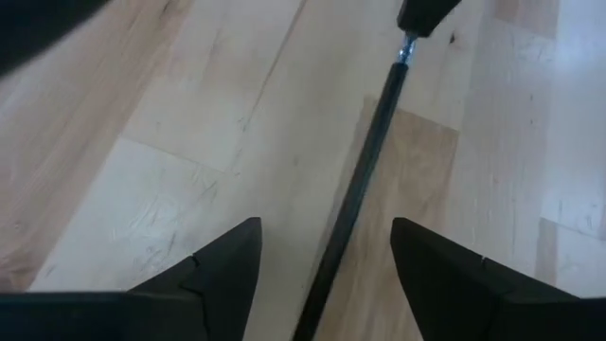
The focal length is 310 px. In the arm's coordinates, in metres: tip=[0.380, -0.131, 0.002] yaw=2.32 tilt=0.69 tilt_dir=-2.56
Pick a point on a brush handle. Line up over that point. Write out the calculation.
Brush handle: at (364, 180)
Spot straight below the gripper: (326, 231)
Offset right in the picture ~ 0.016 m
Offset up in the picture ~ 0.020 m
Picture right, in the arm's axes = (cos(yaw), sin(yaw)) = (cos(2.32), sin(2.32)) = (-0.681, 0.732)
Picture up, in the arm's axes = (-sin(yaw), cos(yaw)) = (-0.732, -0.681)
Move = offset right * picture right + offset up * picture up = 0.016 * (-0.681, 0.732) + 0.020 * (-0.732, -0.681) = (-0.026, -0.002) m
Target = tip + move = (0.380, -0.131) + (-0.026, -0.002) = (0.354, -0.133) m
Distance to move = sqrt((-0.026)**2 + (-0.002)**2) = 0.026 m
Lined up before moving (within 0.02 m)? 0.026 >= 0.02, so no
